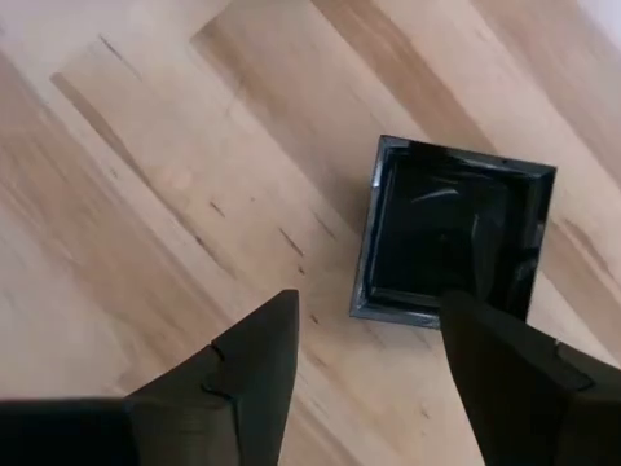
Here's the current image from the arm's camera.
Need depth of the square black mini plate seen at (452, 233) from the camera. [cm]
=> 15.1 cm
Need depth of the spot at pixel (467, 51) from the camera. [cm]
=> 15.2 cm
Need depth of the spot at pixel (536, 84) from the camera. [cm]
=> 15.2 cm
Need depth of the spot at pixel (295, 275) from the camera. [cm]
=> 15.8 cm
Need depth of the spot at pixel (406, 401) from the camera. [cm]
=> 16.0 cm
Need depth of the spot at pixel (83, 49) from the camera. [cm]
=> 15.5 cm
What is the true 3D distance from the square black mini plate seen at (452, 233) to the spot at pixel (83, 49) in cm?
=> 14.9 cm
The spot at pixel (197, 234) and the spot at pixel (273, 145): distance in cm?
=> 4.3 cm
